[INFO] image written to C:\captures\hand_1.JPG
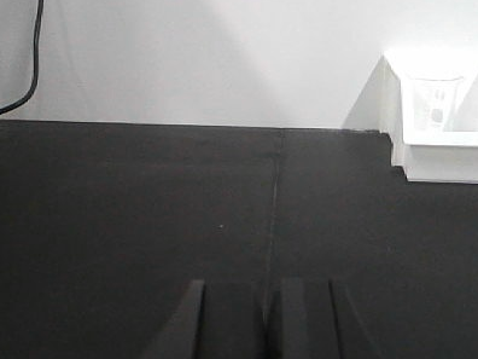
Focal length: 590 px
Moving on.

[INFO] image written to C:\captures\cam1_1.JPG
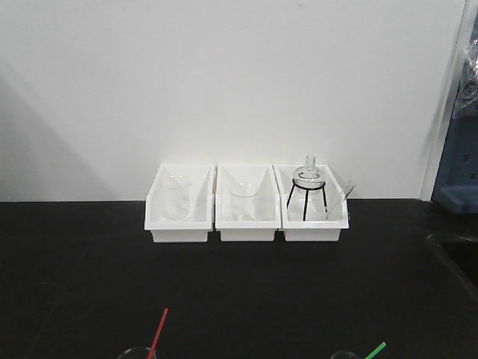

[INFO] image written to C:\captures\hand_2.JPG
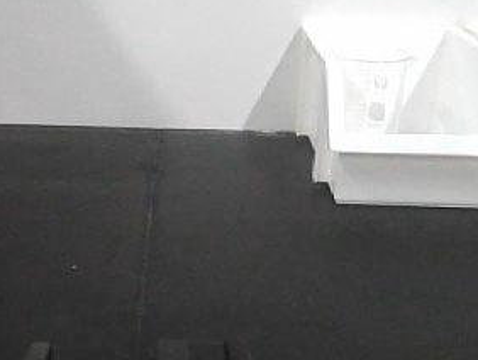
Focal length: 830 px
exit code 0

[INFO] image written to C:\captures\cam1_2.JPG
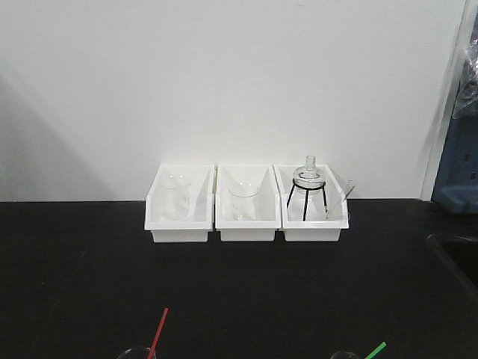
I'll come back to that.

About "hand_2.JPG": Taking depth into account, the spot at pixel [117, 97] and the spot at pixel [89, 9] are 3.8 in apart.
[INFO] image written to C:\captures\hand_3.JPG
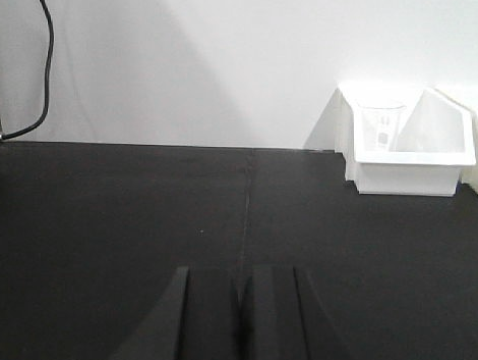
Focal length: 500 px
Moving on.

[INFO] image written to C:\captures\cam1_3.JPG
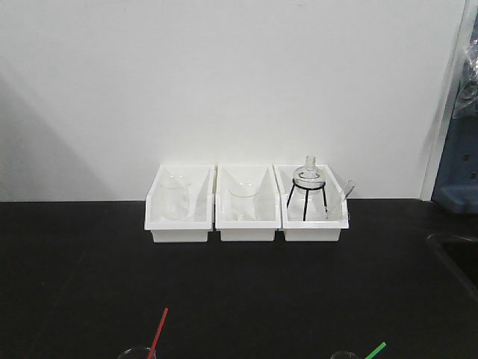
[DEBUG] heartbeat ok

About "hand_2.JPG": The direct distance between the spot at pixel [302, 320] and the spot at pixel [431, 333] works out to 3.0 in.
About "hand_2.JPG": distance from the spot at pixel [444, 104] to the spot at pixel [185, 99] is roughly 10.1 in
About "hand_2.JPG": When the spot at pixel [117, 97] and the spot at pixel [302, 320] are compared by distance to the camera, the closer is the spot at pixel [302, 320].
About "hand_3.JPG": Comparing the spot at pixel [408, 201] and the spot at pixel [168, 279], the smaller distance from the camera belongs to the spot at pixel [168, 279].
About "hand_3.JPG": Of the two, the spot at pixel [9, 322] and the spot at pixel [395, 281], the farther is the spot at pixel [395, 281].
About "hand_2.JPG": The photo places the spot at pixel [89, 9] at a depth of 33.2 in.
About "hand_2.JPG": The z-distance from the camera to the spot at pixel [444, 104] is 32.4 in.
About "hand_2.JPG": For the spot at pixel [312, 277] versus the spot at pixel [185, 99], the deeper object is the spot at pixel [185, 99].
